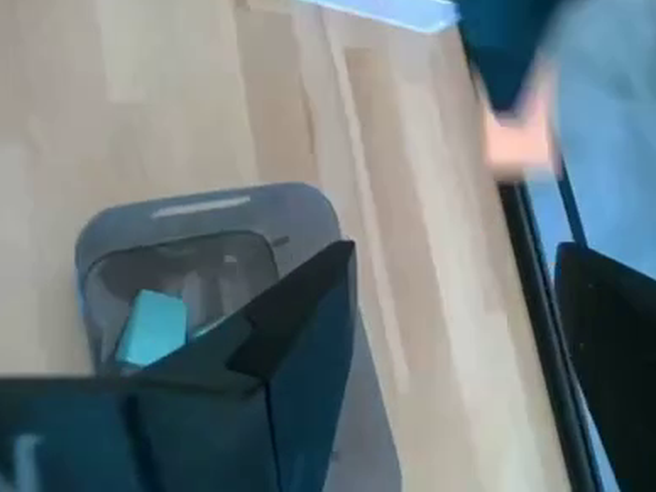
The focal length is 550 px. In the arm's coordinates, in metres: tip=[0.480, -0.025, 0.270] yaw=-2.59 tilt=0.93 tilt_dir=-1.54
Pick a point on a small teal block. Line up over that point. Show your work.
Small teal block: at (156, 328)
Spot straight below the gripper: (155, 372)
Offset right in the image ≈ -0.009 m
Offset up in the image ≈ 0.022 m
Image right, in the arm's axes = (cos(yaw), sin(yaw)) = (cos(-2.59), sin(-2.59)) = (-0.852, -0.524)
Image up, in the arm's axes = (-sin(yaw), cos(yaw)) = (0.524, -0.852)
Move = offset right · image right + offset up · image up = -0.009 · (-0.852, -0.524) + 0.022 · (0.524, -0.852) = (0.019, -0.014) m
New position = tip + move = (0.480, -0.025) + (0.019, -0.014) = (0.499, -0.039) m
Distance to move = √(0.019² + (-0.014)²) = 0.024 m
Lined up to begin with (within 0.02 m)? 0.024 ≥ 0.02, so no
